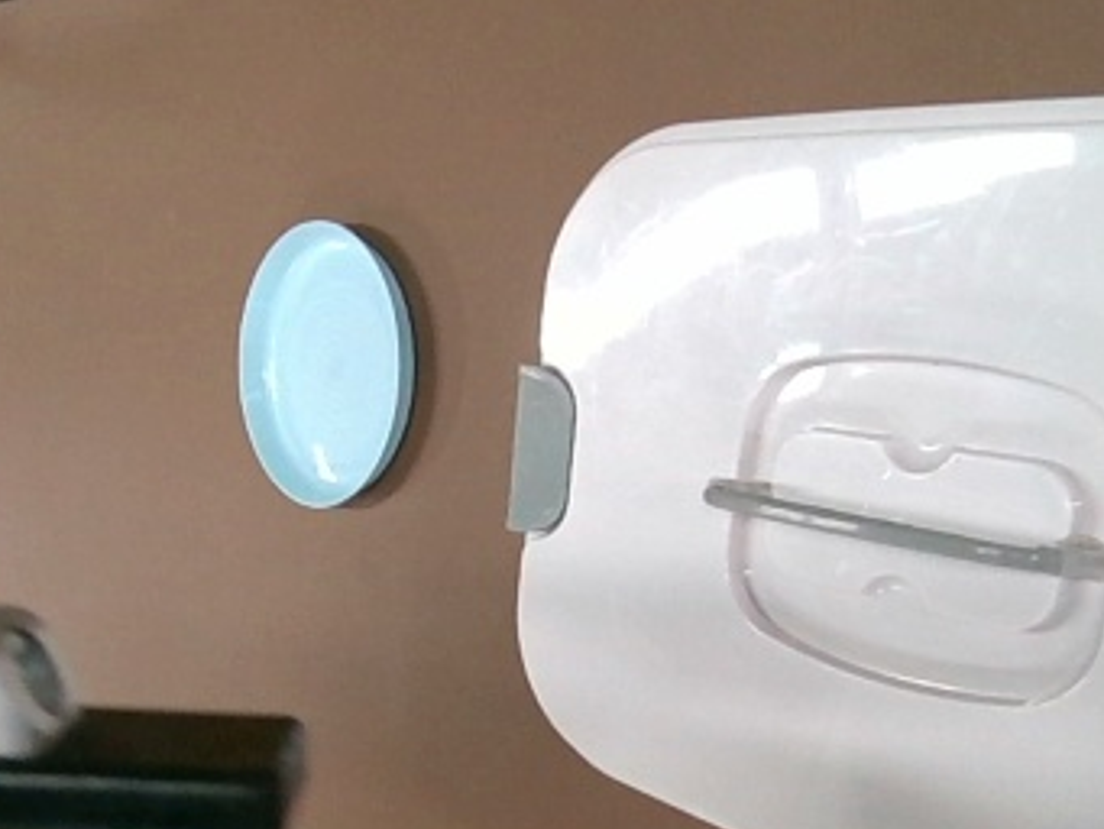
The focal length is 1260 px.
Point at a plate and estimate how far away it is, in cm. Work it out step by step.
Location: (325, 312)
Edge pixels: (326, 221), (326, 506)
Size in pixels = 506 - 221 = 285 px
Actual size ≈ 18.0 cm
Distance from the camera = focal length · actual size / size in pixels = 1260 · 18.0 / 285 = 79.6 cm
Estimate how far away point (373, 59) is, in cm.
76.3
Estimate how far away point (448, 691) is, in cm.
77.2
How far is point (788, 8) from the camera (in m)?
0.550
